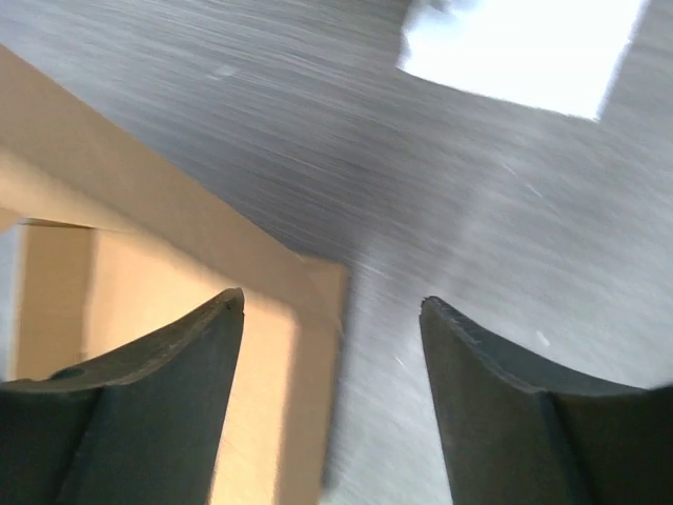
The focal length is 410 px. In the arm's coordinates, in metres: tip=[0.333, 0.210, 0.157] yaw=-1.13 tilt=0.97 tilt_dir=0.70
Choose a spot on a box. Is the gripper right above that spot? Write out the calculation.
Box: at (124, 242)
Where the gripper would land: (408, 288)
Gap right in the picture ≈ -0.251 m
Gap up in the picture ≈ 0.037 m
Picture right, in the arm's axes = (cos(yaw), sin(yaw)) = (cos(-1.13), sin(-1.13)) = (0.427, -0.904)
Picture up, in the arm's axes = (-sin(yaw), cos(yaw)) = (0.904, 0.427)
Move = gap right × picture right + gap up × picture up = -0.251 × (0.427, -0.904) + 0.037 × (0.904, 0.427) = (-0.074, 0.243) m
Target = tip + move = (0.333, 0.210) + (-0.074, 0.243) = (0.259, 0.453) m
Length of the move = √((-0.074)² + 0.243²) = 0.254 m
Lined up (within 0.02 m)? 0.254 ≥ 0.02, so no
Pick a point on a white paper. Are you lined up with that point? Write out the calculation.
White paper: at (550, 55)
Where the gripper would land: (408, 288)
Gap right in the picture ≈ 0.090 m
Gap up in the picture ≈ 0.143 m
Picture right, in the arm's axes = (cos(yaw), sin(yaw)) = (cos(-1.13), sin(-1.13)) = (0.427, -0.904)
Picture up, in the arm's axes = (-sin(yaw), cos(yaw)) = (0.904, 0.427)
Move = gap right × picture right + gap up × picture up = 0.090 × (0.427, -0.904) + 0.143 × (0.904, 0.427) = (0.168, -0.020) m
Target = tip + move = (0.333, 0.210) + (0.168, -0.020) = (0.501, 0.190) m
Length of the move = √(0.168² + (-0.020)²) = 0.169 m
Lined up (within 0.02 m)? 0.169 ≥ 0.02, so no
